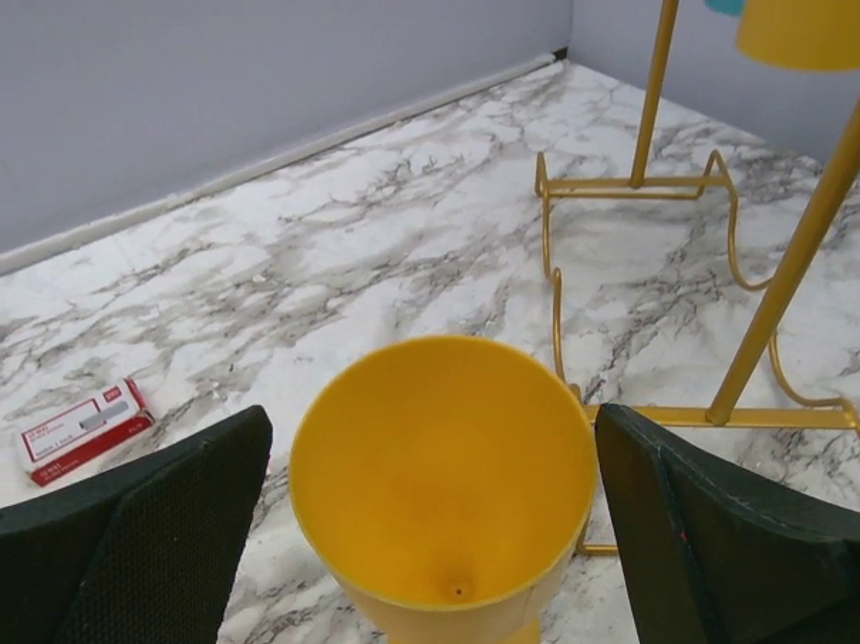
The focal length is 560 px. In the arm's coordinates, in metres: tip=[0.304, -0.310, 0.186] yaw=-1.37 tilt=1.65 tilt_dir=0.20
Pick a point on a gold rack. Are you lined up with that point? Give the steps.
Gold rack: at (799, 263)
Going straight down, the gripper lands at: (447, 581)
Offset right in the picture ≈ 0.138 m
Offset up in the picture ≈ 0.079 m
Picture right, in the arm's axes = (cos(yaw), sin(yaw)) = (cos(-1.37), sin(-1.37)) = (0.199, -0.980)
Picture up, in the arm's axes = (-sin(yaw), cos(yaw)) = (0.980, 0.199)
Move = offset right · picture right + offset up · picture up = 0.138 · (0.199, -0.980) + 0.079 · (0.980, 0.199) = (0.105, -0.120) m
Goal = tip + move = (0.304, -0.310) + (0.105, -0.120) = (0.409, -0.430) m
Length of the move = √(0.105² + (-0.120)²) = 0.159 m
Lined up (within 0.02 m)? 0.159 ≥ 0.02, so no
